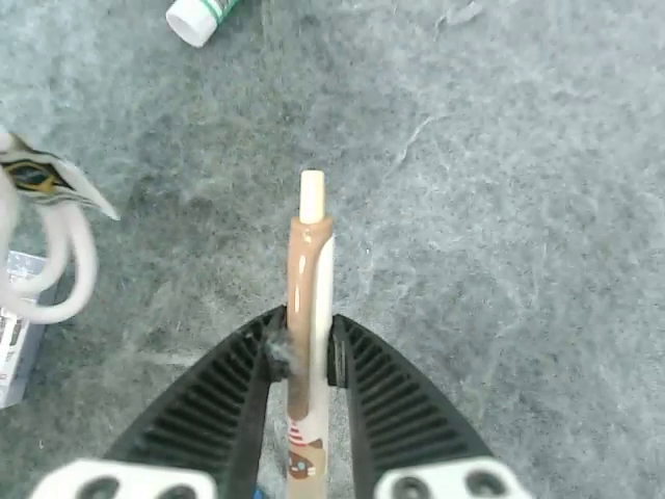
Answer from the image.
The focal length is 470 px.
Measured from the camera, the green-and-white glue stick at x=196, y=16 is 23cm away.
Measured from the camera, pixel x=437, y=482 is 8cm away.
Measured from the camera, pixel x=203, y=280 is 21cm away.
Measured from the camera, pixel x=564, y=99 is 25cm away.
